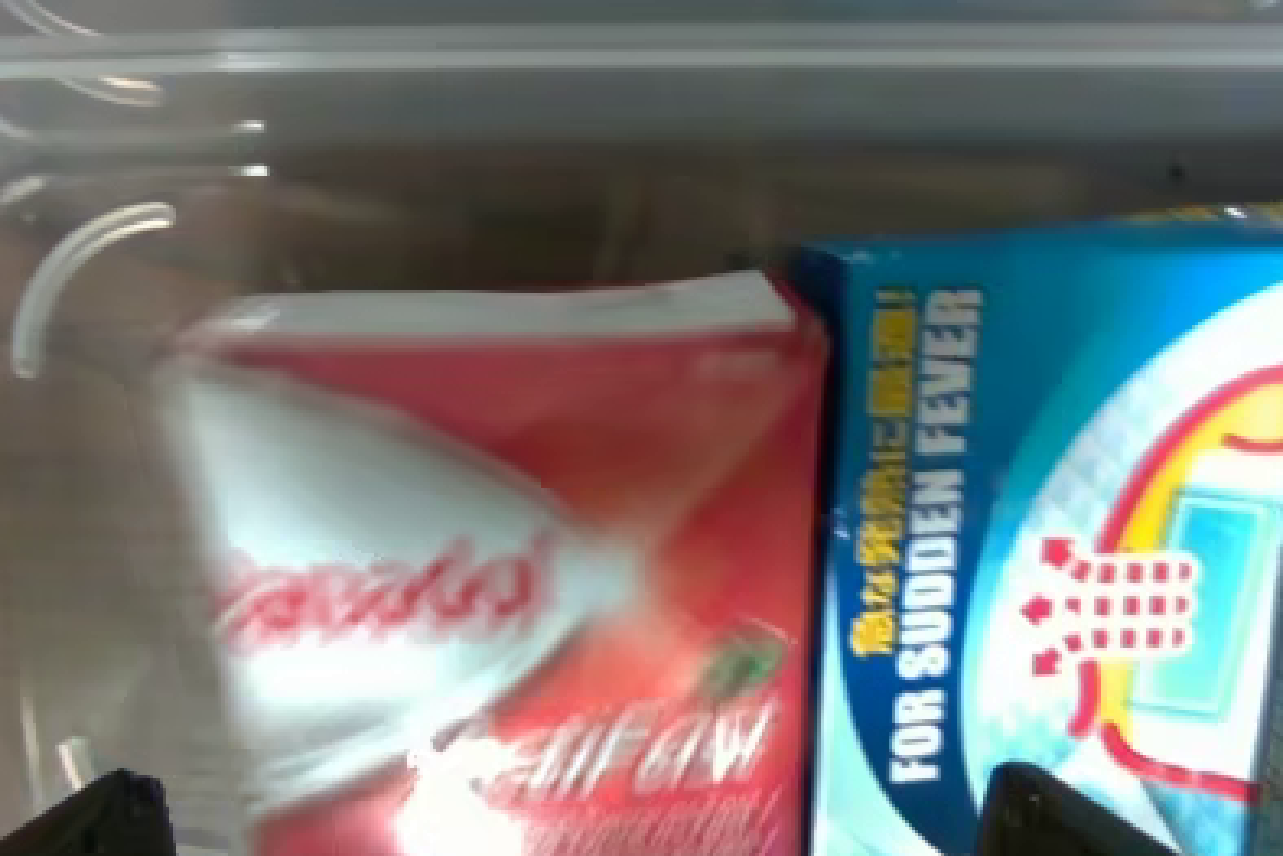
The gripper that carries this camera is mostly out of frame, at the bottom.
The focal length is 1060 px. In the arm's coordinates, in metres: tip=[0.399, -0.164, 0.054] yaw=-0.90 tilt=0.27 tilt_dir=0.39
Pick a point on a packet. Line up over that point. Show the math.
Packet: at (499, 470)
Spot straight below the gripper: (523, 703)
Offset right in the image ≈ -0.002 m
Offset up in the image ≈ 0.027 m
Image right, in the arm's axes = (cos(yaw), sin(yaw)) = (cos(-0.90), sin(-0.90)) = (0.622, -0.783)
Image up, in the arm's axes = (-sin(yaw), cos(yaw)) = (0.783, 0.622)
Move = offset right · image right + offset up · image up = -0.002 · (0.622, -0.783) + 0.027 · (0.783, 0.622) = (0.020, 0.018) m
Goal = tip + move = (0.399, -0.164) + (0.020, 0.018) = (0.419, -0.146) m
Distance to move = √(0.020² + 0.018²) = 0.027 m
Lined up before moving (within 0.02 m)? 0.027 ≥ 0.02, so no
